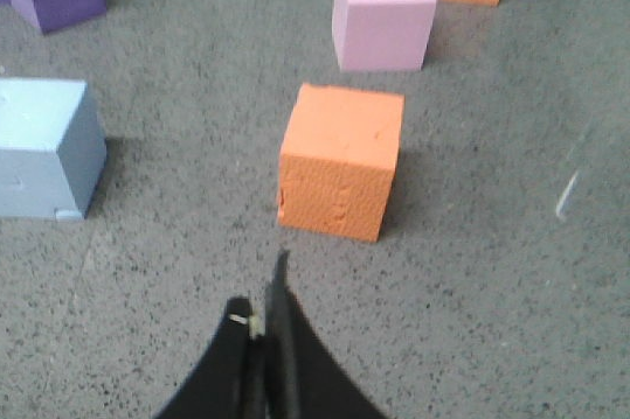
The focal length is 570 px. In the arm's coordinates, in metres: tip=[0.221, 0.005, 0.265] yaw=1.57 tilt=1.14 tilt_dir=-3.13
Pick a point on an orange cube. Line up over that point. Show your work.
Orange cube: at (340, 146)
Spot straight below the gripper: below the image
Offset right in the image ~ 0.038 m
Offset up in the image ~ 0.164 m
Image right, in the arm's axes = (cos(yaw), sin(yaw)) = (cos(1.57), sin(1.57)) = (0.001, 1.000)
Image up, in the arm's axes = (-sin(yaw), cos(yaw)) = (-1.000, 0.001)
Move = offset right * image right + offset up * image up = 0.038 * (0.001, 1.000) + 0.164 * (-1.000, 0.001) = (-0.164, 0.038) m
Goal = tip + move = (0.221, 0.005) + (-0.164, 0.038) = (0.057, 0.043) m
Distance to move = sqrt((-0.164)**2 + 0.038**2) = 0.168 m
Lined up already (within 0.02 m)? 0.168 >= 0.02, so no
